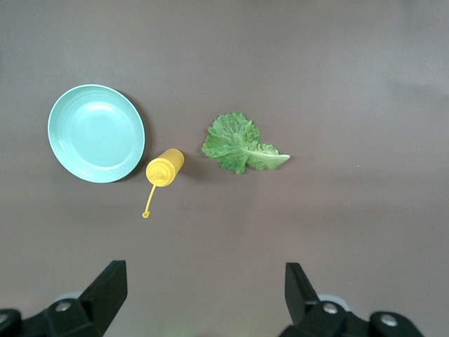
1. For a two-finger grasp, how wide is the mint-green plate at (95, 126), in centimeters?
19.5cm
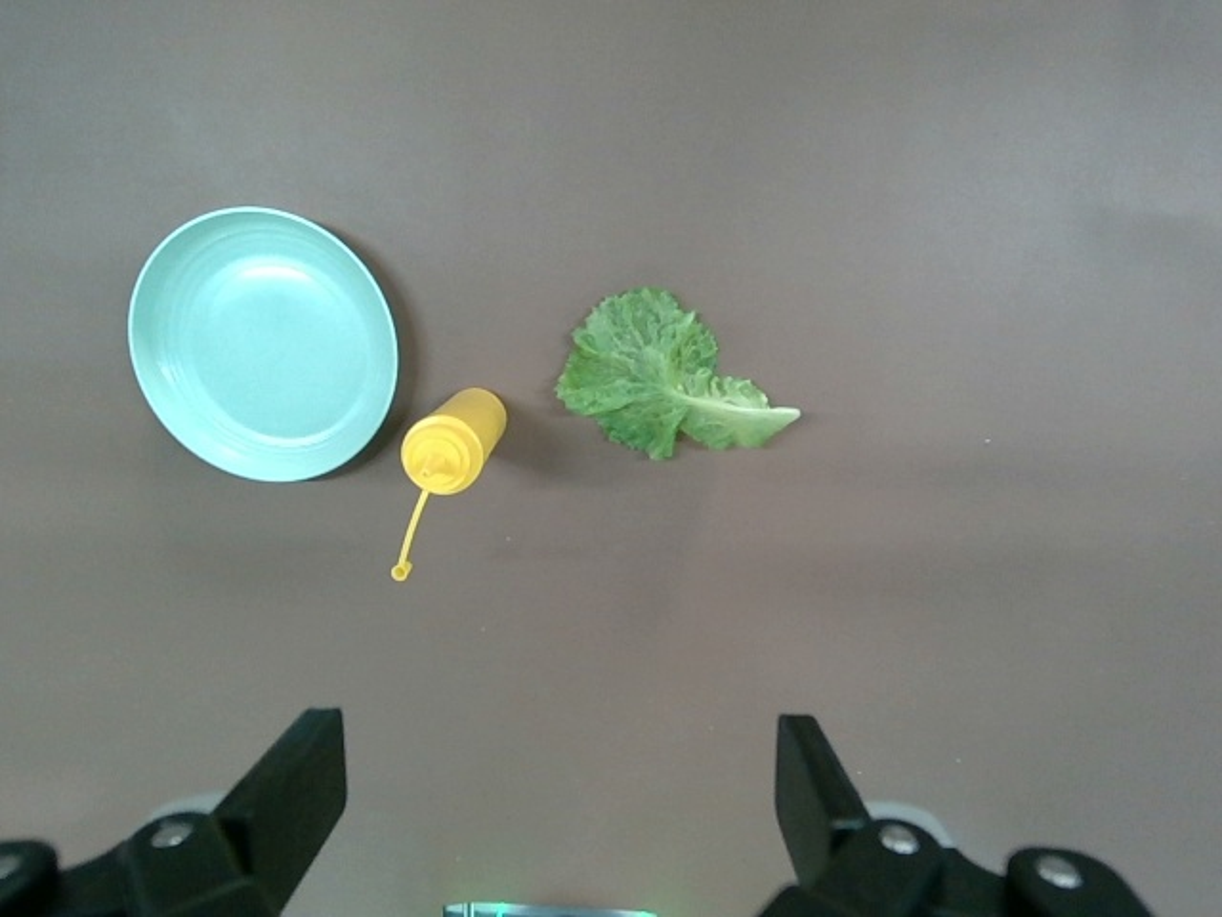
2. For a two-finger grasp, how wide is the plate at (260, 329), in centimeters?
19.6cm
